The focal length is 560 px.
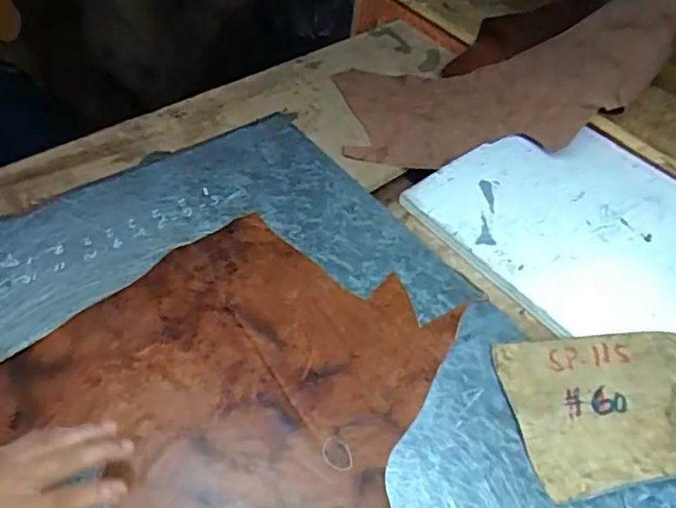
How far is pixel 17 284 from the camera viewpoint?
553 millimetres

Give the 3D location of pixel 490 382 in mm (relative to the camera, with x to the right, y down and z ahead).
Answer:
(150, 128, 572)

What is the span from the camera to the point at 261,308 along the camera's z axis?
576mm

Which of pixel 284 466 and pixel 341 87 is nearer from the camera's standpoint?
pixel 284 466

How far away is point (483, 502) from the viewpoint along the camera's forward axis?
19.68 inches

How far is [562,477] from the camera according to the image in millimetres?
524

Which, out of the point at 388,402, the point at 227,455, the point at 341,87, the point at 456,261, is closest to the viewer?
the point at 227,455

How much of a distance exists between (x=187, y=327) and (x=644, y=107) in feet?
2.35

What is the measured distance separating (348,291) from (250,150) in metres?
0.24

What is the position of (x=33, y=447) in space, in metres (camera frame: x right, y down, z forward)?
(-0.232, 0.147, 0.412)

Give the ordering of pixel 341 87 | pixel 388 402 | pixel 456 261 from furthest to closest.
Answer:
pixel 341 87
pixel 456 261
pixel 388 402

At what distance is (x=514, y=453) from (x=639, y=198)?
1.305ft

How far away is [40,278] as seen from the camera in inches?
22.03

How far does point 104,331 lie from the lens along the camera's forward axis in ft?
1.76

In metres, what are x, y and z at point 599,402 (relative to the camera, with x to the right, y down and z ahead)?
(0.252, 0.143, 0.564)

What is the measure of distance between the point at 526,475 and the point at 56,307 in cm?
47.4

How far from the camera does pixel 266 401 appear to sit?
1.712ft

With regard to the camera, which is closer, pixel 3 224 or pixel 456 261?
pixel 3 224

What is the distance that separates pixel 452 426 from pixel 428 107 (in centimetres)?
47.7

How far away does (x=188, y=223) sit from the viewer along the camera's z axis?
63.8 cm

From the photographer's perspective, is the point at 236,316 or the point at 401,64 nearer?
the point at 236,316

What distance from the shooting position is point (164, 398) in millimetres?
505

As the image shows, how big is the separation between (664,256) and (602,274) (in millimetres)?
86
